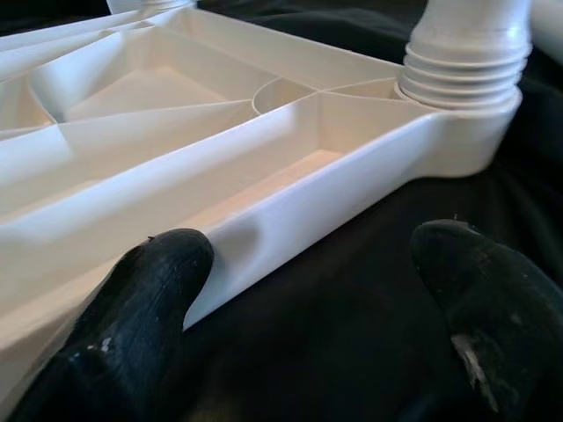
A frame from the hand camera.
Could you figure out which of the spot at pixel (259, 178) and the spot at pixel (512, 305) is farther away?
The spot at pixel (259, 178).
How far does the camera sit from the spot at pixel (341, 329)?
4.9 inches.
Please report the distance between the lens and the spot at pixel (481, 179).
7.2 inches.
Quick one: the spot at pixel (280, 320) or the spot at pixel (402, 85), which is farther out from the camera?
The spot at pixel (402, 85).
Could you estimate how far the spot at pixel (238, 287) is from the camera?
5.1 inches.
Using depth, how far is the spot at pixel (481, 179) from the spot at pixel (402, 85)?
2.5 inches.
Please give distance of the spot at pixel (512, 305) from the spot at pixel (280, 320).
3.2 inches.
